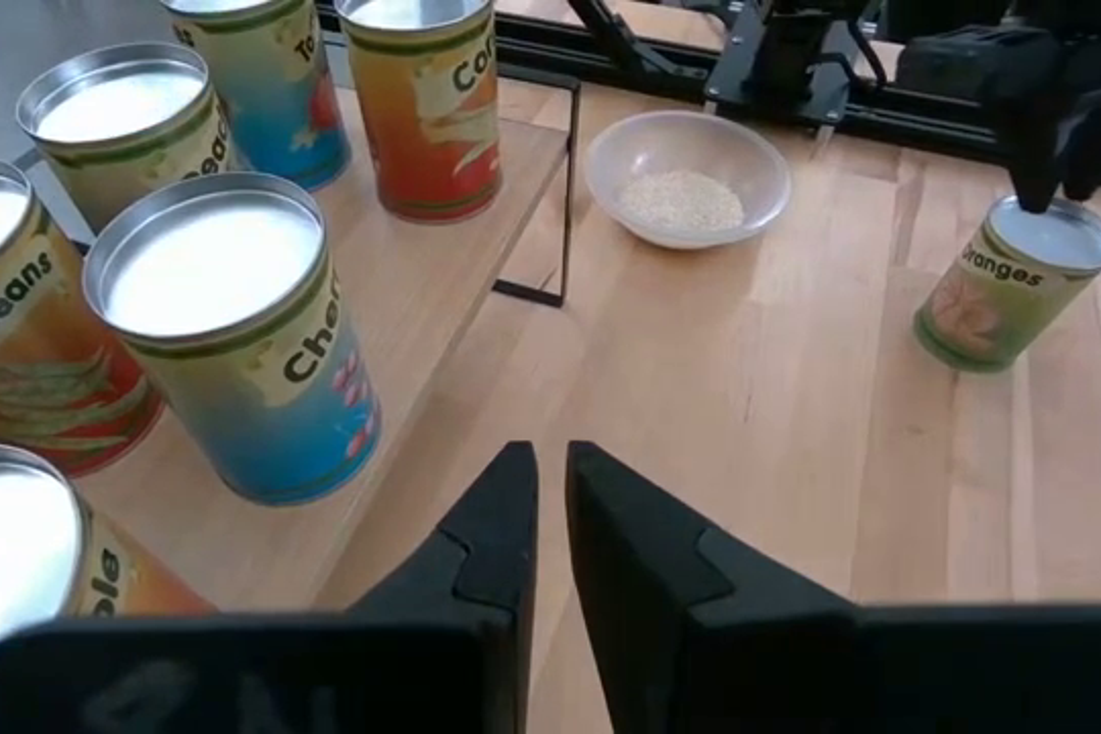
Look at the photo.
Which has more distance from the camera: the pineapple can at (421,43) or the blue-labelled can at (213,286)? the pineapple can
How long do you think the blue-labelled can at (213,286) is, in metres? 0.113 metres
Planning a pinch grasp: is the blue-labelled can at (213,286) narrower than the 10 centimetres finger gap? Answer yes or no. yes
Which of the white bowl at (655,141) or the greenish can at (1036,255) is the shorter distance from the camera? the greenish can
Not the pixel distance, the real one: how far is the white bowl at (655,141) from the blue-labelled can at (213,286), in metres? 0.468 metres
